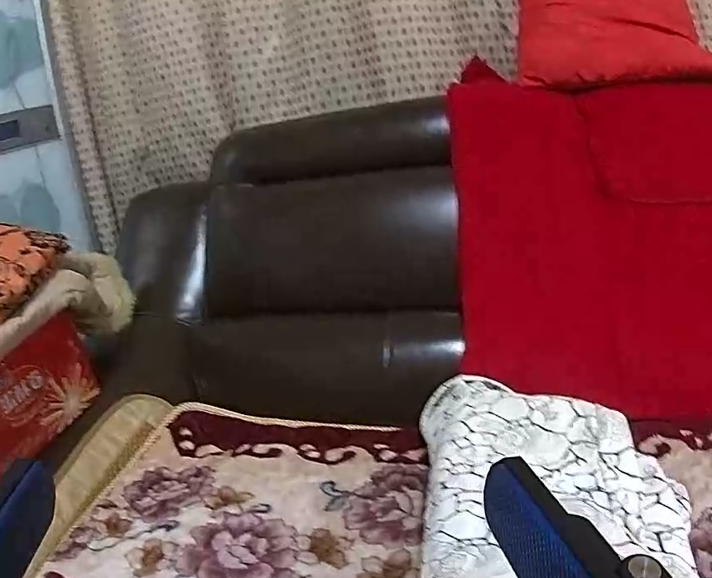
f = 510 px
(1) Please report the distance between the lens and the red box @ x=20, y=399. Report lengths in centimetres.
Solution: 54.6 centimetres
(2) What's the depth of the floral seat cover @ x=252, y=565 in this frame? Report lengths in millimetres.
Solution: 456 millimetres
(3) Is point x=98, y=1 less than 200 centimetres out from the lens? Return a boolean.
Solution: true
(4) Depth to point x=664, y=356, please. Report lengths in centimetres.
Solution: 62.7 centimetres
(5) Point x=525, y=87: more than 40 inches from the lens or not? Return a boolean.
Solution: false
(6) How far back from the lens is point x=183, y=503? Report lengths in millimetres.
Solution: 563 millimetres
